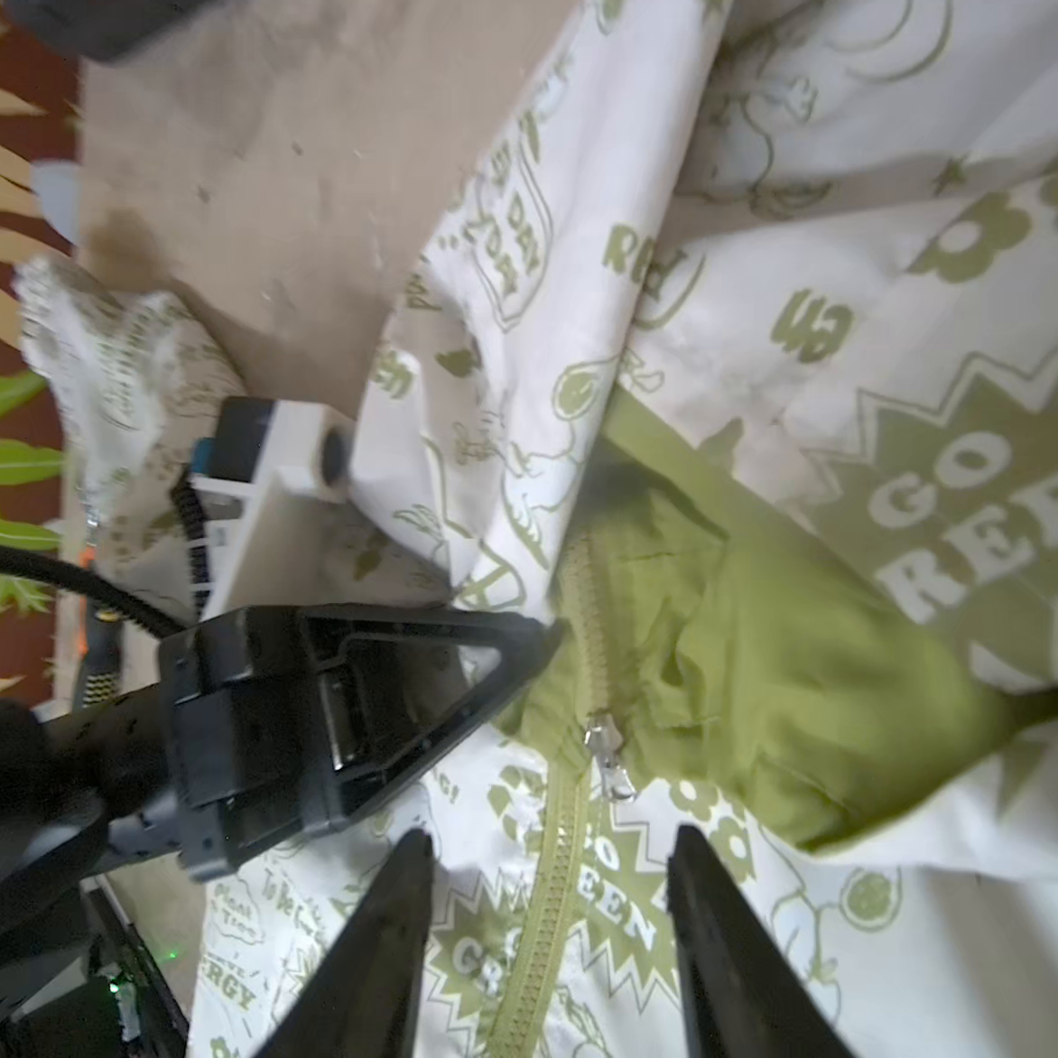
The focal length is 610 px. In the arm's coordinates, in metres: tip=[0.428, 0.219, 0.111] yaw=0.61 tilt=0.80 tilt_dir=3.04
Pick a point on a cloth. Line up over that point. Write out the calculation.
Cloth: pixel (967, 255)
Where the gripper would land: (718, 746)
Error right in the image ~ 0.052 m
Error up in the image ~ 0.093 m
Image right, in the arm's axes = (cos(yaw), sin(yaw)) = (cos(0.61), sin(0.61)) = (0.820, 0.573)
Image up, in the arm's axes = (-sin(yaw), cos(yaw)) = (-0.573, 0.820)
Move = error right * image right + error up * image up = 0.052 * (0.820, 0.573) + 0.093 * (-0.573, 0.820) = (-0.011, 0.106) m
Goal = tip + move = (0.428, 0.219) + (-0.011, 0.106) = (0.417, 0.325) m
Distance to move = sqrt((-0.011)**2 + 0.106**2) = 0.107 m
Lined up already (within 0.02 m)? 0.107 >= 0.02, so no
